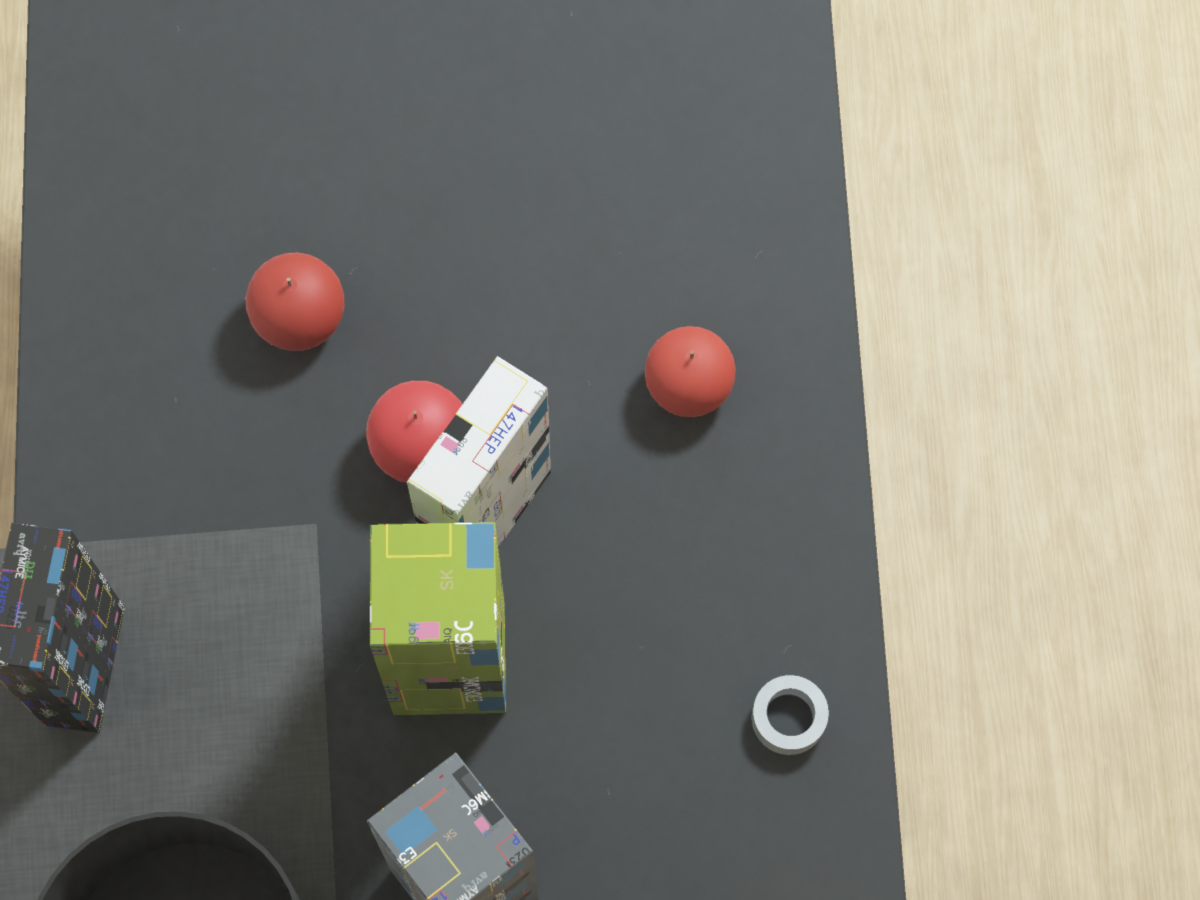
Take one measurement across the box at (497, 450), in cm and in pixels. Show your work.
Physical size ≈ 10.3 cm
Edges: (447, 522), (543, 385)
Size in pixels = √((543 − 447)² + (522 − 385)²) = 167 px
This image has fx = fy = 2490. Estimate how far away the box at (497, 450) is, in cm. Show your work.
Distance from the camera = focal length × physical size / size in pixels = 2490 × 10.3 / 167 = 153.6 cm
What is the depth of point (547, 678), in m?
1.652
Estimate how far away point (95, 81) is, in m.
1.785
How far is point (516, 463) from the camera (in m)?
1.575
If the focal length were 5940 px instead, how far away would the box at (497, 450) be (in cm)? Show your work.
Distance from the camera = focal length × physical size / size in pixels = 5940 × 10.3 / 167 = 366.4 cm
